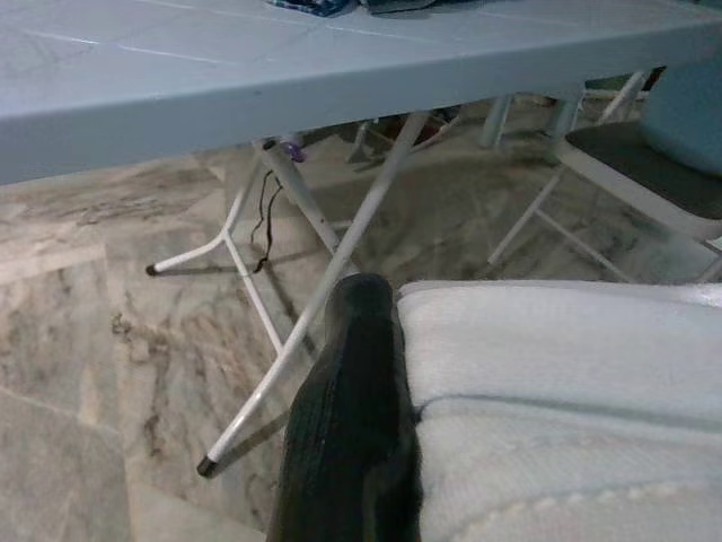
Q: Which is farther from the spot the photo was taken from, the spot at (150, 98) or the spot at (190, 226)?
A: It's the spot at (190, 226).
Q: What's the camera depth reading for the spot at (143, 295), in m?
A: Roughly 1.115 meters.
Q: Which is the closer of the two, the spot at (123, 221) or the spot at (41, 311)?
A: The spot at (41, 311) sits closer.
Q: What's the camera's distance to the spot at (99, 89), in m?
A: 0.282 meters, roughly.
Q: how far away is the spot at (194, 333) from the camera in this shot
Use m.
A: 1.045 meters.
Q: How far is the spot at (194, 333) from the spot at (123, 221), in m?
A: Close to 0.488 meters.
